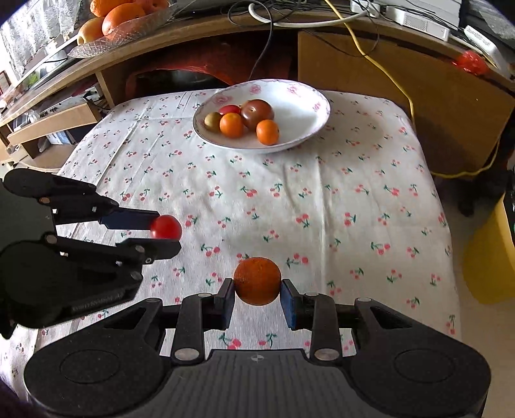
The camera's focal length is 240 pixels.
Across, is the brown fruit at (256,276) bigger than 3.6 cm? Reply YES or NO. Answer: NO
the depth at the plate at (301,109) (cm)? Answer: approx. 29.0 cm
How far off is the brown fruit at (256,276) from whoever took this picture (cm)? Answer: approx. 12.5 cm
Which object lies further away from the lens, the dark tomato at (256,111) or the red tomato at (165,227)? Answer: the dark tomato
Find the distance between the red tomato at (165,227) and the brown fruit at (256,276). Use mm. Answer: approx. 86 mm
